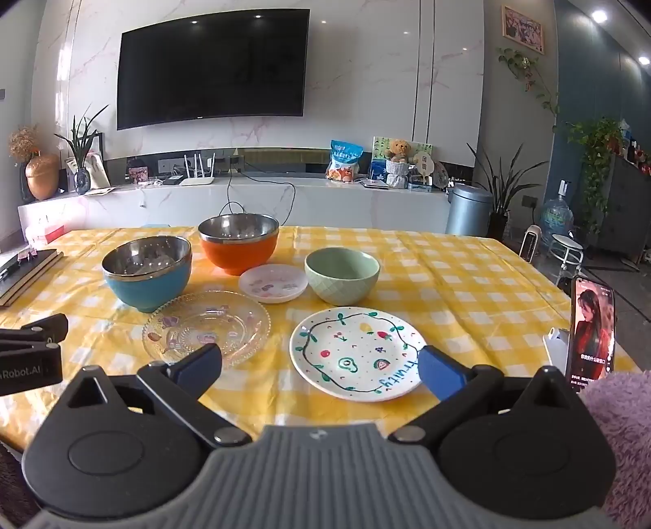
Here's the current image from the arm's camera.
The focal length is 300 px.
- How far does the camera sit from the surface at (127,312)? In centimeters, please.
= 35.9
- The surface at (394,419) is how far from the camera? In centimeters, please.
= 24.8
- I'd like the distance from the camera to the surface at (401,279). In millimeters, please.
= 493
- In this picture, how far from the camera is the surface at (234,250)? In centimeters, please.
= 42.8
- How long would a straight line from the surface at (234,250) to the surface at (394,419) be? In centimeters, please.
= 31.0
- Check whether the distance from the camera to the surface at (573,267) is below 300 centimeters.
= yes
